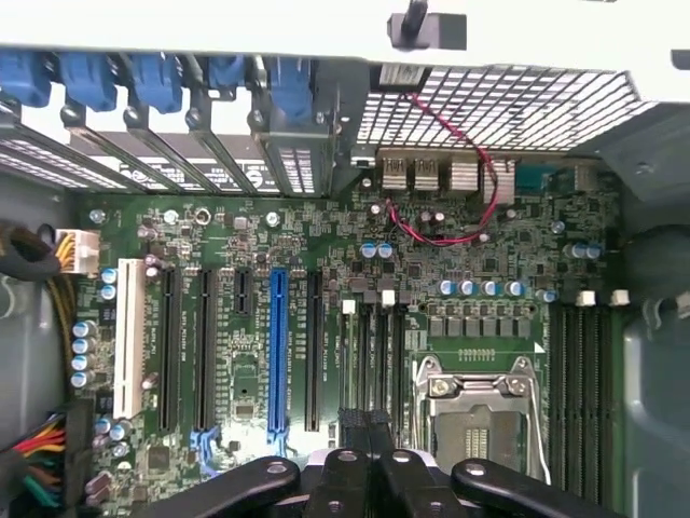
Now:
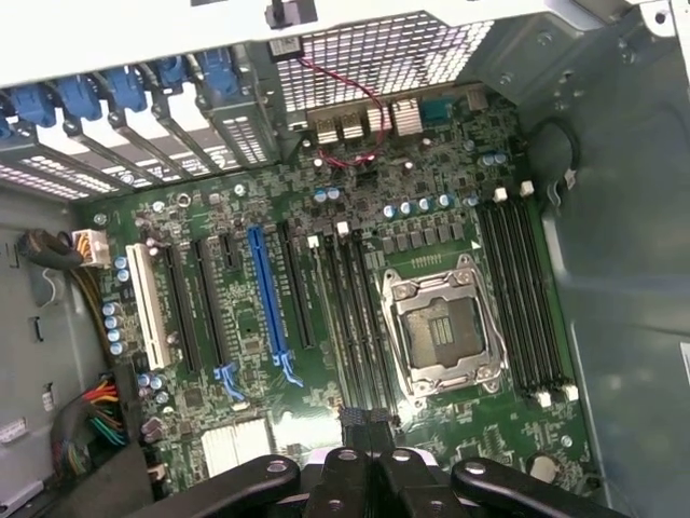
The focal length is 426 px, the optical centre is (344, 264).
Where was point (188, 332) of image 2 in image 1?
[170, 377]
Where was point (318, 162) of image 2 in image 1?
[376, 209]
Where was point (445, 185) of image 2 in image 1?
[519, 268]
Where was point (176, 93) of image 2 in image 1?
[224, 99]
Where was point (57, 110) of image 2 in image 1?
[55, 87]
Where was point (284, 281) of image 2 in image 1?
[300, 341]
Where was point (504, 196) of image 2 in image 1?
[591, 302]
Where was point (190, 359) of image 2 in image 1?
[165, 412]
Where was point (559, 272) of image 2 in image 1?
[631, 405]
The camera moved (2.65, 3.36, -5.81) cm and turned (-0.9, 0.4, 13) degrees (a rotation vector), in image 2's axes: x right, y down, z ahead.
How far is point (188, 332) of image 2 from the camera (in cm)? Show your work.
In image 1: (170, 377)
Lens distortion: small
Without the rotation = (170, 377) rotated by (0.9, -0.4, -13) degrees = (196, 407)
Disparity in y = 407 - 332 = 75 px
Pixels from centre = 407 - 264 = 143 px
Depth = (focal length · move down - pixels from centre · move ahead) / disparity = (426 · 3.36 - 143 · (-5.81)) / 75 = (1431.36 - (-830.83)) / 75 = 2262.19 / 75 = 30.2 cm
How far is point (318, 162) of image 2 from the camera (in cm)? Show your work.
In image 1: (376, 209)
Lens distortion: small
Without the rotation = (376, 209) rotated by (0.9, -0.4, -13) degrees = (359, 197)
Disparity in x = 359 - 318 = 41 px
Pixels from centre = 359 - 344 = 15 px
Depth = (focal length · move right - pixels from centre · move ahead) / disparity = (426 · 2.65 - 15 · (-5.81)) / 41 = (1128.9 - (-87.15)) / 41 = 1216.05 / 41 = 29.7 cm
